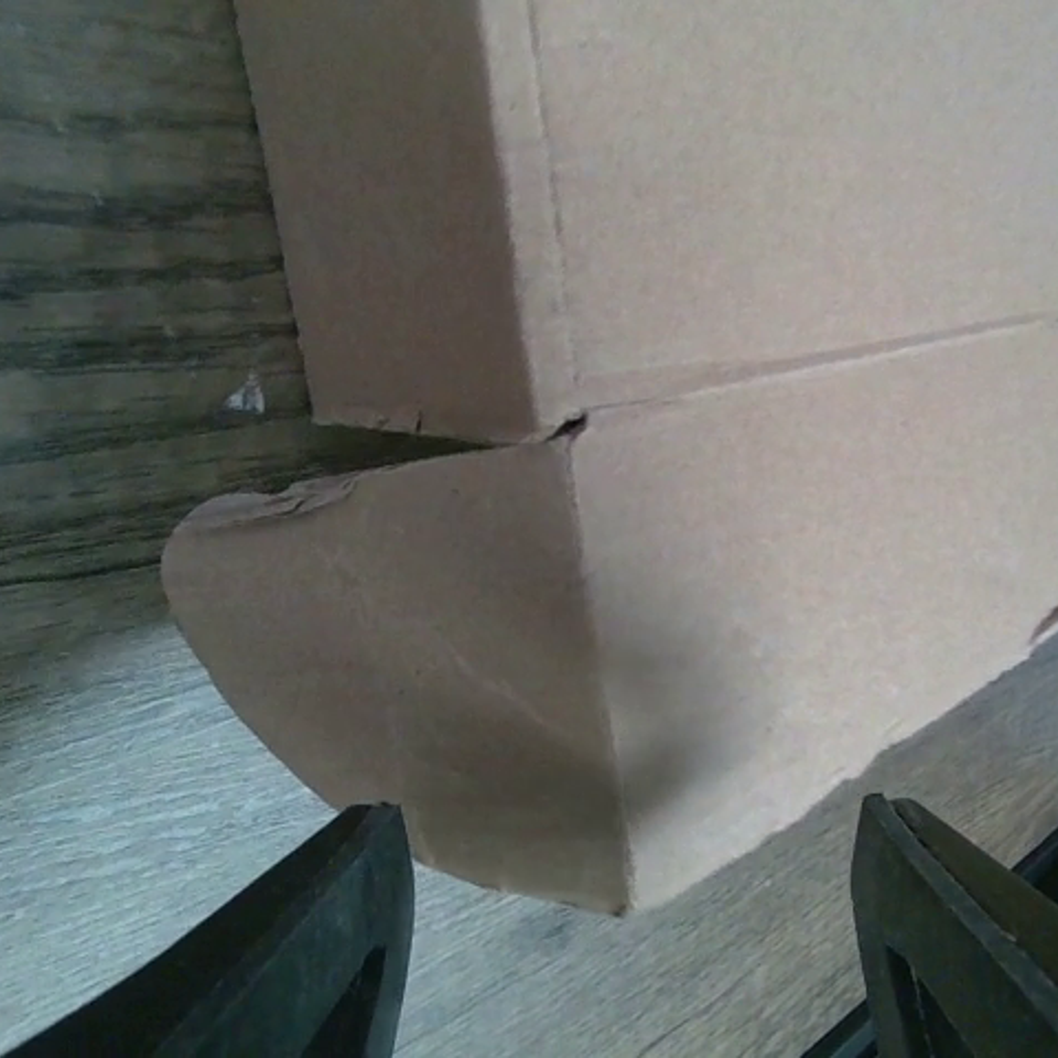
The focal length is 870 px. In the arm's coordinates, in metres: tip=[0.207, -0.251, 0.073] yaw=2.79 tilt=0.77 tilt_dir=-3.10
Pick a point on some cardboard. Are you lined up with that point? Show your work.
Cardboard: pixel (558, 210)
Spot straight below the gripper: (626, 846)
Offset right in the image ≈ -0.005 m
Offset up in the image ≈ 0.068 m
Image right, in the arm's axes = (cos(yaw), sin(yaw)) = (cos(2.79), sin(2.79)) = (-0.939, 0.344)
Image up, in the arm's axes = (-sin(yaw), cos(yaw)) = (-0.344, -0.939)
Move = offset right × image right + offset up × image up = -0.005 × (-0.939, 0.344) + 0.068 × (-0.344, -0.939) = (-0.019, -0.066) m
Target = tip + move = (0.207, -0.251) + (-0.019, -0.066) = (0.188, -0.317) m
Length of the move = √((-0.019)² + (-0.066)²) = 0.069 m
Lined up (within 0.02 m)? 0.069 ≥ 0.02, so no
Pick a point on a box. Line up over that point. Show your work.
Box: pixel (851, 309)
Spot straight below the gripper: (626, 846)
Offset right in the image ≈ 0.044 m
Offset up in the image ≈ 0.061 m
Image right, in the arm's axes = (cos(yaw), sin(yaw)) = (cos(2.79), sin(2.79)) = (-0.939, 0.344)
Image up, in the arm's axes = (-sin(yaw), cos(yaw)) = (-0.344, -0.939)
Move = offset right × image right + offset up × image up = 0.044 × (-0.939, 0.344) + 0.061 × (-0.344, -0.939) = (-0.062, -0.042) m
Target = tip + move = (0.207, -0.251) + (-0.062, -0.042) = (0.145, -0.293) m
Length of the move = √((-0.062)² + (-0.042)²) = 0.075 m
Already lined up (within 0.02 m)? 0.075 ≥ 0.02, so no
